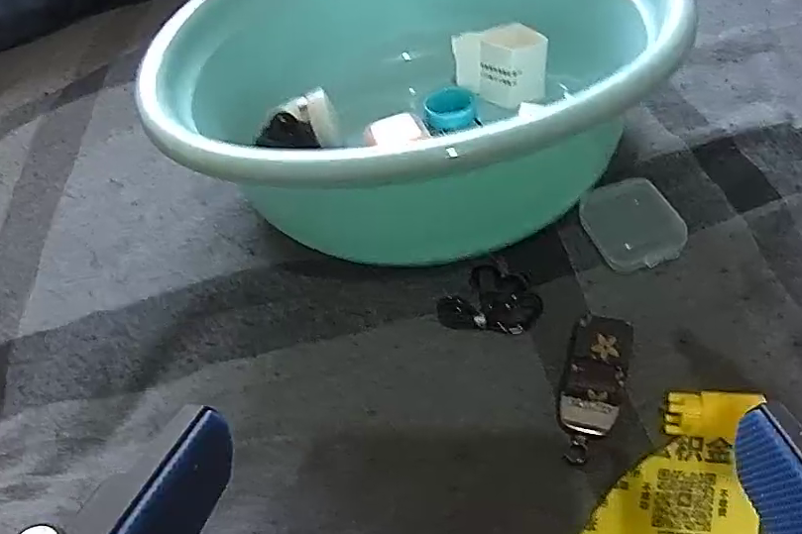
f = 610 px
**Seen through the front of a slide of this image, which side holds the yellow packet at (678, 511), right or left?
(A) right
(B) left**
(A) right

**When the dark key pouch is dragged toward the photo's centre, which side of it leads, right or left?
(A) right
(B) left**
(B) left

